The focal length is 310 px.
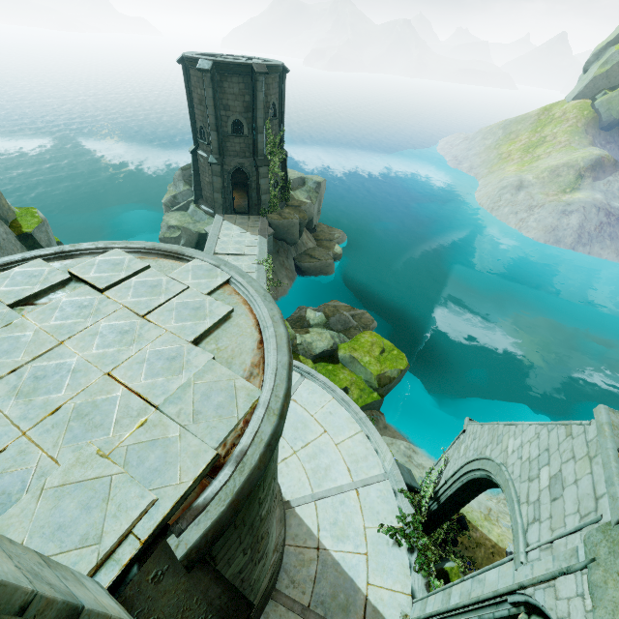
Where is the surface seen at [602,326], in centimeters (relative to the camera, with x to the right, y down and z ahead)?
(3052, 177, 3228)

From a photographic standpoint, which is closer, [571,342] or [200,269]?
[200,269]

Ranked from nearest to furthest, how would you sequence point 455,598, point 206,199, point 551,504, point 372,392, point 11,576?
point 11,576 → point 551,504 → point 455,598 → point 372,392 → point 206,199

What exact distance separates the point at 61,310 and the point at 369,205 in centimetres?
6014

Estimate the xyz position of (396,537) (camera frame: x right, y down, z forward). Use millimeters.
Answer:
(2587, 6807, 9250)

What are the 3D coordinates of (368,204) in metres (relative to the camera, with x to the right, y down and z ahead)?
(11.48, -20.26, 59.75)

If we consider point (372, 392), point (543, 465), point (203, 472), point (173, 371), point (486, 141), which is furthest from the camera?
point (486, 141)

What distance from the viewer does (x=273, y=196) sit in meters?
24.8

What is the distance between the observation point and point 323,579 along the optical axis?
8.62 metres

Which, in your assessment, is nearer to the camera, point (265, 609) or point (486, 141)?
point (265, 609)

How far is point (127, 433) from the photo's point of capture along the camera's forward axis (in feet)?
10.6

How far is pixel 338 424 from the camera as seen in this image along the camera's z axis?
12.2 meters

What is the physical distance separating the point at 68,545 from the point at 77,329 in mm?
2728

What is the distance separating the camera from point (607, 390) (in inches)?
1071

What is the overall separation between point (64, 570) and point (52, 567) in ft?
0.64

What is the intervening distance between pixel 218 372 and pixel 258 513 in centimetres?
247

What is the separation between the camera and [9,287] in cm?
479

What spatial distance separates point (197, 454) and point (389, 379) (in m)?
15.3

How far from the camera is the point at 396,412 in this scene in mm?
19328

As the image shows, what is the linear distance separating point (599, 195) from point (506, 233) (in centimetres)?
1084

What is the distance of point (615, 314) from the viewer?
32094 millimetres

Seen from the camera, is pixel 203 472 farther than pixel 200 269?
No

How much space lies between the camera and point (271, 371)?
13.1 feet
